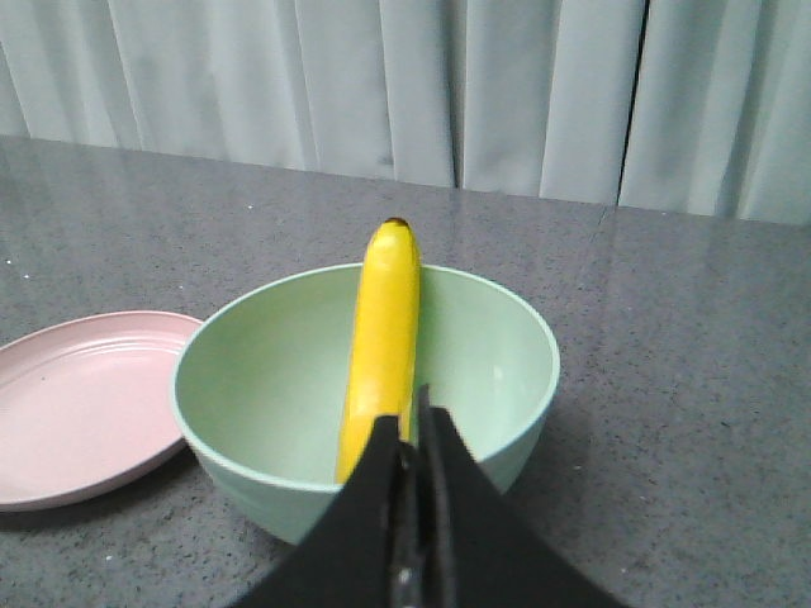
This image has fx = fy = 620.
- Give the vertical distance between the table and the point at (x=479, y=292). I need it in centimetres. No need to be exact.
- Its height is 9 cm.
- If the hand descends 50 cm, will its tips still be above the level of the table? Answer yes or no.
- No.
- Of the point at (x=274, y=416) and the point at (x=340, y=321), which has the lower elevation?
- The point at (x=274, y=416) is lower.
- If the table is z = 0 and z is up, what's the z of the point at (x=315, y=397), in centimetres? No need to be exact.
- Its height is 2 cm.
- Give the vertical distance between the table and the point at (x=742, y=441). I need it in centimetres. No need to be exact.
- Its height is 0 cm.
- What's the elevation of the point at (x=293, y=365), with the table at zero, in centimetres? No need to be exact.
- It's 4 cm up.
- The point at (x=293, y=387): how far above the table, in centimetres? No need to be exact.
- It's 3 cm up.
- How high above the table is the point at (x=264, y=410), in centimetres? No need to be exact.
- Its height is 4 cm.
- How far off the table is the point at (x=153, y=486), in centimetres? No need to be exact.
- It's 0 cm up.
